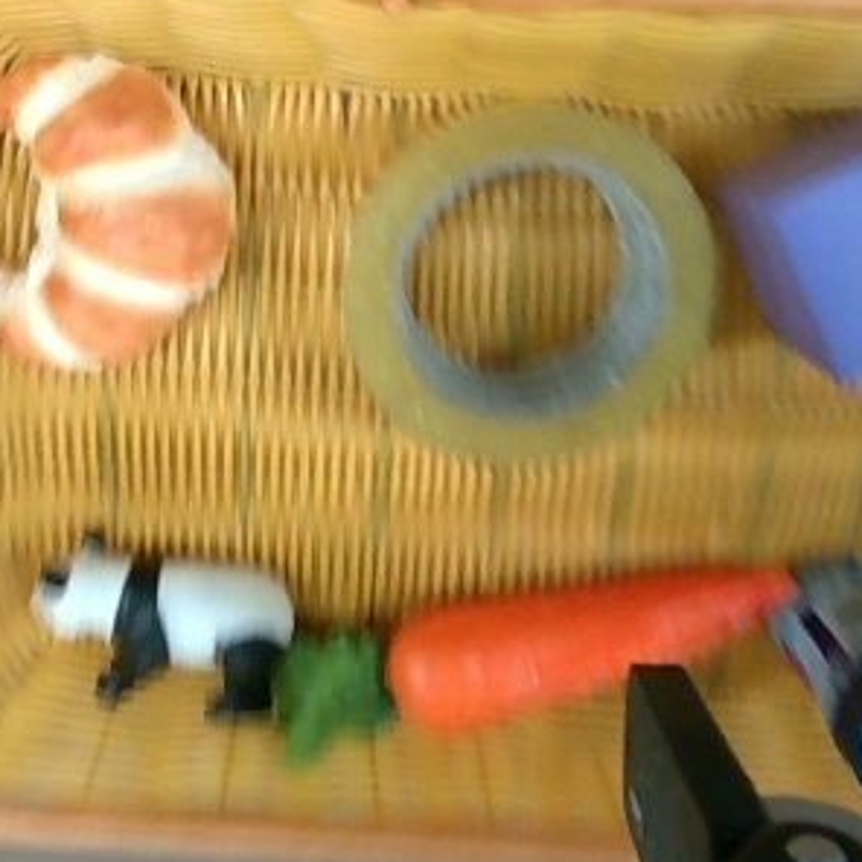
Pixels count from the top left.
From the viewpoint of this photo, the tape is 35.3 cm away.
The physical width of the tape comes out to 10.9 cm.
